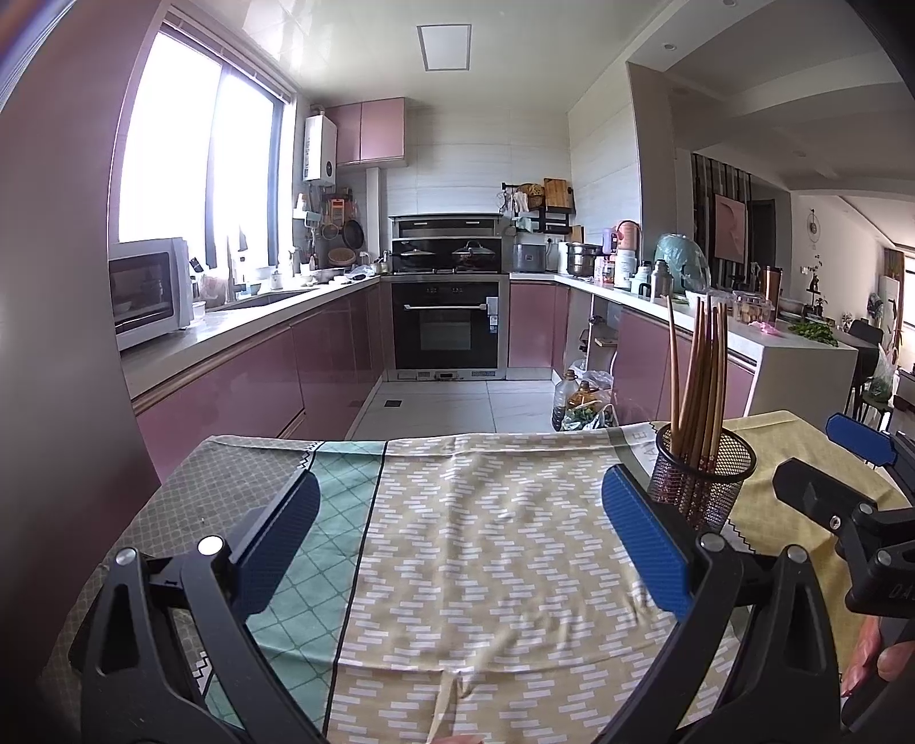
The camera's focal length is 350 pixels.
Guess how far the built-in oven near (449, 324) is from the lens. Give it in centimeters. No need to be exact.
Around 250 centimeters
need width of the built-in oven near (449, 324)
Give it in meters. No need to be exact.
Around 0.80 meters
